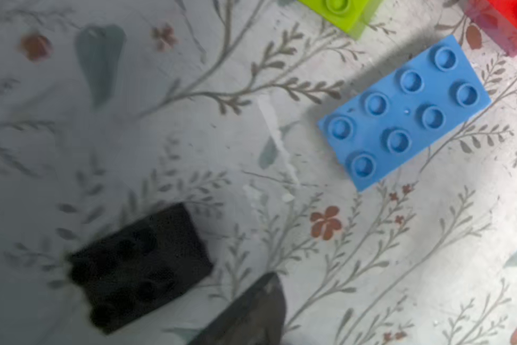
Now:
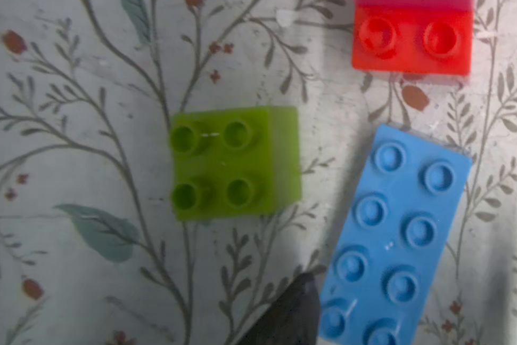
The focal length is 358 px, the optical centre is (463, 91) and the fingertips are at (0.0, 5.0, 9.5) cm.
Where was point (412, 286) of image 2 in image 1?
[405, 146]
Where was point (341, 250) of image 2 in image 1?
[374, 89]
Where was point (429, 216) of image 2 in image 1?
[443, 113]
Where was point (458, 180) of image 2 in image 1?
[475, 106]
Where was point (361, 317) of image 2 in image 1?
[359, 140]
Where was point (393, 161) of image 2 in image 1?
[444, 63]
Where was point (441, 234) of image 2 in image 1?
[443, 130]
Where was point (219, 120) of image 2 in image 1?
out of view
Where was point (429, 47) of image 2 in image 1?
out of view
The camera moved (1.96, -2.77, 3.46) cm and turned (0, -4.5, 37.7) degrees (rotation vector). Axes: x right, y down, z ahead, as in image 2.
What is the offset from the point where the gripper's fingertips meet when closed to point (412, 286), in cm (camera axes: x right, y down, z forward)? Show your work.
Match in image 1: (405, 146)
Lens distortion: small, but non-square pixels can throw off triangulation
Depth by eye: about 11.0 cm
Right of the camera: about -1.6 cm
Down from the camera: about 5.6 cm
From the fingertips = (right, down, depth) - fingertips = (-1.6, 5.6, 11.0) - (0.0, 5.0, 9.5) = (-1.6, 0.6, 1.5) cm
Between the fingers? maybe
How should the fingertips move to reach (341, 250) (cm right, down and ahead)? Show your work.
Match in image 1: (374, 89)
Lens distortion: small, but non-square pixels can throw off triangulation
Depth by eye: about 11.1 cm
Right of the camera: about -3.8 cm
Down from the camera: about 4.6 cm
From the fingertips = (right, down, depth) - fingertips = (-3.8, 4.6, 11.1) - (0.0, 5.0, 9.5) = (-3.8, -0.4, 1.6) cm
Between the fingers? no
